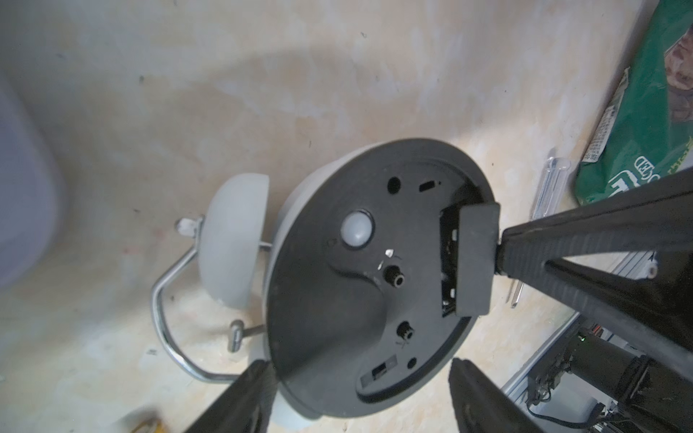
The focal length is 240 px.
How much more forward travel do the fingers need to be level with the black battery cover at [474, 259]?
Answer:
The black battery cover at [474, 259] is 21 mm ahead.
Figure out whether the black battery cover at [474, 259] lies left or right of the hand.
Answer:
Right!
